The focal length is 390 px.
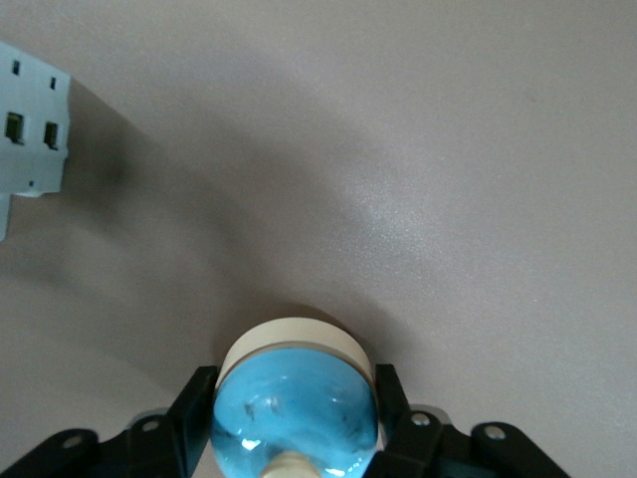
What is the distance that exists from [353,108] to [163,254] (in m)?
0.091

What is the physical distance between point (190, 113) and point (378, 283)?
0.318 ft

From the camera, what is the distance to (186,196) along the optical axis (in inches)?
5.70

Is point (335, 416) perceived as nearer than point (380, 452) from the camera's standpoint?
No

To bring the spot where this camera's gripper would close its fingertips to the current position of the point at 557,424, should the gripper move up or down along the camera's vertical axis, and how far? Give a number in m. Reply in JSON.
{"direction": "down", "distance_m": 0.024}

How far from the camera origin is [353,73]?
0.469 feet

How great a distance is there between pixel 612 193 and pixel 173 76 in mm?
180

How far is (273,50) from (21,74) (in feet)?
0.256

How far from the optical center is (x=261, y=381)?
0.121 meters

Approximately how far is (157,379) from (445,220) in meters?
0.132

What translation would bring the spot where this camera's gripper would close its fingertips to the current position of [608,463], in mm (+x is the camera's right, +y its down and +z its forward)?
(145, 45, 15)

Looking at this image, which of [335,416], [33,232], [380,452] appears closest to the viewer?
[380,452]

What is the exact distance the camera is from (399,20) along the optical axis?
0.141 meters

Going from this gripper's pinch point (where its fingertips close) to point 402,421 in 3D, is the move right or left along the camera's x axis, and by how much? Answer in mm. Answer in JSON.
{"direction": "right", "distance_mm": 35}

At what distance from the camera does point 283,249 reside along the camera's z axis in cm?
15.1

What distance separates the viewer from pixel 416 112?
14.7 cm

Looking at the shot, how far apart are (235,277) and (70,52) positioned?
9.8cm

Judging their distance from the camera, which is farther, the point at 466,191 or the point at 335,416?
the point at 466,191

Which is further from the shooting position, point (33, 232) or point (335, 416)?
point (33, 232)

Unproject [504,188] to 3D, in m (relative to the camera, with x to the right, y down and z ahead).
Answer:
(0.074, -0.021, 0.155)

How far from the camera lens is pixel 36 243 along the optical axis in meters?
0.142

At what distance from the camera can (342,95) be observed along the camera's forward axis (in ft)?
0.471

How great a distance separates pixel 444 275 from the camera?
15.8cm

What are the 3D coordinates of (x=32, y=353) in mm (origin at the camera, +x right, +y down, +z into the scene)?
(-112, 44, 149)

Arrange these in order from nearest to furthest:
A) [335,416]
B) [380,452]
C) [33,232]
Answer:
[380,452] < [335,416] < [33,232]

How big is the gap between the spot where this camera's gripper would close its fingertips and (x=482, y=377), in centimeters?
8.1

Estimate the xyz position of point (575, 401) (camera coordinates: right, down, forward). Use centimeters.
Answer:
(11.5, 7.3, 17.3)
